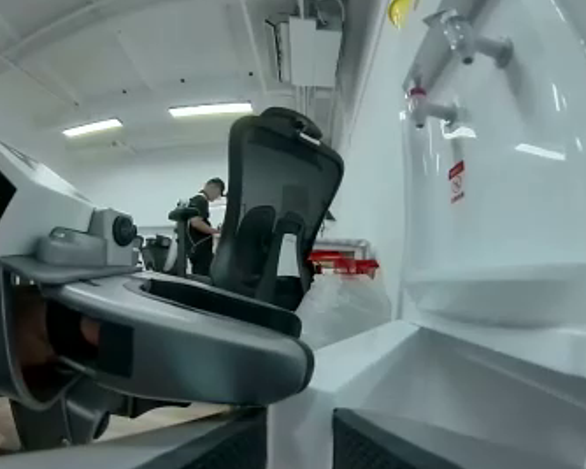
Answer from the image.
depth of the spot at pixel (458,158)
Answer in a sentence. Answer: The spot at pixel (458,158) appears at a camera distance of 0.27 meters.
Measure how far the spot at pixel (269,30) and the spot at pixel (167,58) are from each other. Answer in a sentence. Answer: A string stretched from the spot at pixel (269,30) to the spot at pixel (167,58) would measure 1.72 meters.
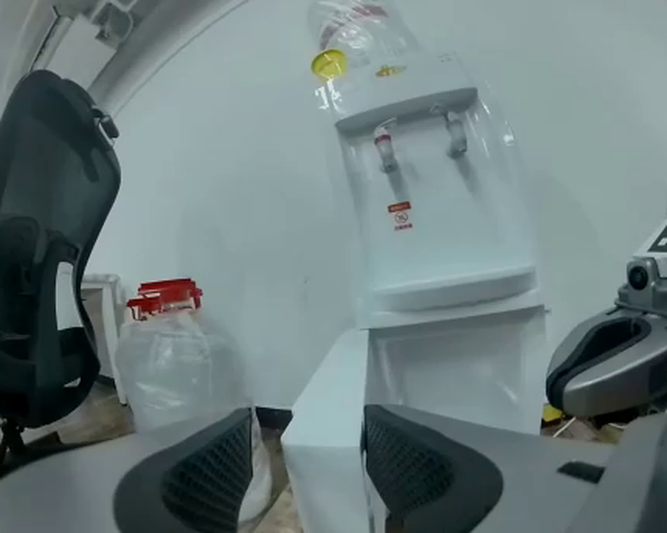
depth of the spot at pixel (207,296)
Answer in a sentence. Answer: The spot at pixel (207,296) appears at a camera distance of 0.82 meters.
Measure how far the spot at pixel (290,226) and the spot at pixel (503,301) are from each other. Answer in a sentence. Answer: A string stretched from the spot at pixel (290,226) to the spot at pixel (503,301) would measure 0.60 meters.
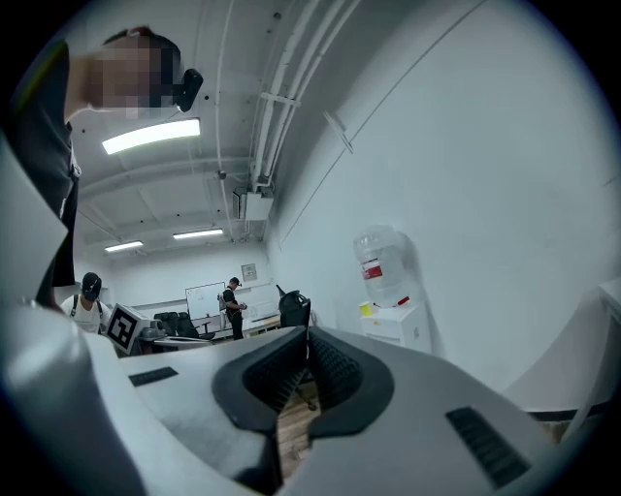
depth of the spot at pixel (370,155)
Answer in a sentence. Answer: The spot at pixel (370,155) appears at a camera distance of 0.92 meters.
Measure how far the spot at pixel (299,315) and the spot at pixel (370,155) are from each other. Answer in a sentence. Answer: A string stretched from the spot at pixel (299,315) to the spot at pixel (370,155) would measure 1.43 meters.
